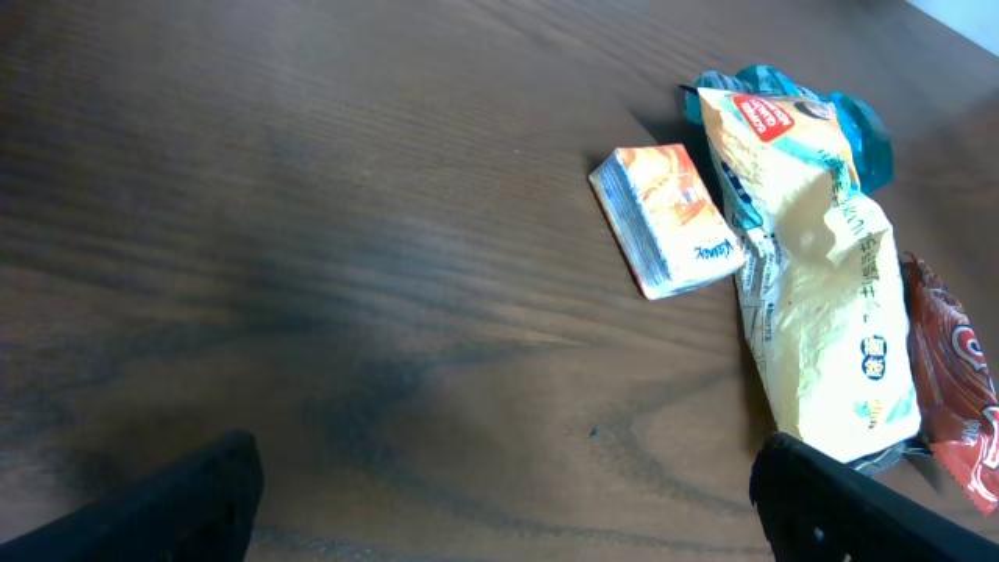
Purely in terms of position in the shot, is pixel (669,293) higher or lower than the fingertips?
higher

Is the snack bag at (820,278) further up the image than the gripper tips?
yes

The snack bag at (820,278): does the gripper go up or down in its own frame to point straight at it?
down

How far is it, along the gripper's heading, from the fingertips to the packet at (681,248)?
5.8 inches

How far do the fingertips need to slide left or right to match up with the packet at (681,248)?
3.3 inches to the right

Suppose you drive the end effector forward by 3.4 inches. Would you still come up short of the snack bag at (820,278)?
yes

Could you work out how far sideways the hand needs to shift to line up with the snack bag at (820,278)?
6.0 inches to the right

